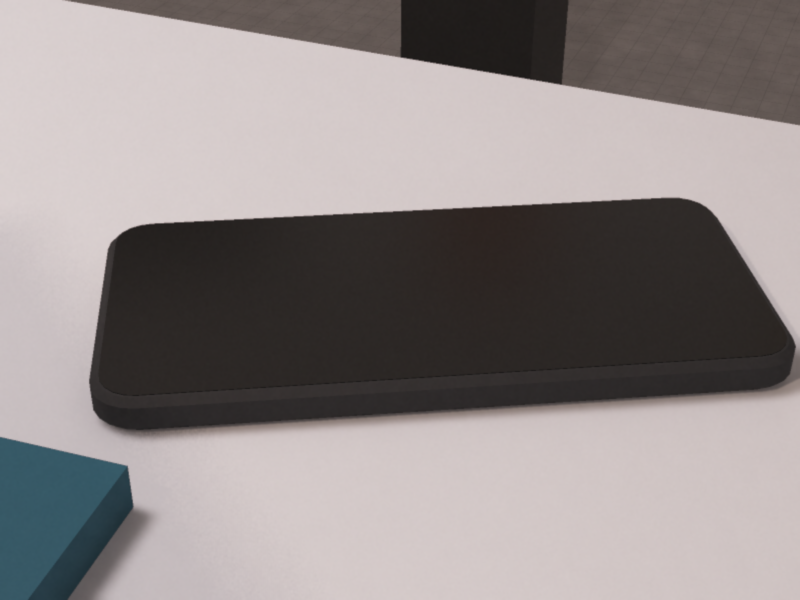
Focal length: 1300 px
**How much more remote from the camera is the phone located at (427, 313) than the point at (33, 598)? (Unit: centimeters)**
6.8 centimeters

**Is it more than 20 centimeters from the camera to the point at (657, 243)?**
yep

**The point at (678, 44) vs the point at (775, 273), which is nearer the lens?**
the point at (775, 273)

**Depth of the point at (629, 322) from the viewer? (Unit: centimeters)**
27.1 centimeters

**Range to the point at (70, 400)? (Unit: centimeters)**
26.1 centimeters

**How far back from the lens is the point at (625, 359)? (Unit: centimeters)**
26.0 centimeters

